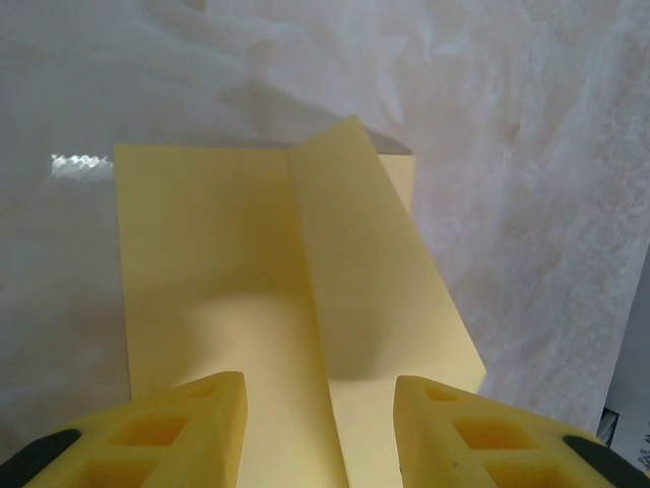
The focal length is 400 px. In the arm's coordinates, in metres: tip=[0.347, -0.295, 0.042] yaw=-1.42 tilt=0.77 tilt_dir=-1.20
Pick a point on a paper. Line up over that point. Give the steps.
Paper: at (231, 233)
Spot straight below the gripper: (259, 350)
Error right in the picture ≈ -0.007 m
Error up in the picture ≈ 0.034 m
Picture right, in the arm's axes = (cos(yaw), sin(yaw)) = (cos(-1.42), sin(-1.42)) = (0.150, -0.989)
Picture up, in the arm's axes = (-sin(yaw), cos(yaw)) = (0.989, 0.150)
Move = error right · picture right + error up · picture up = -0.007 · (0.150, -0.989) + 0.034 · (0.989, 0.150) = (0.033, 0.012) m
New position = tip + move = (0.347, -0.295) + (0.033, 0.012) = (0.380, -0.283) m
Length of the move = √(0.033² + 0.012²) = 0.035 m
Lined up to begin with (within 0.02 m)? 0.035 ≥ 0.02, so no
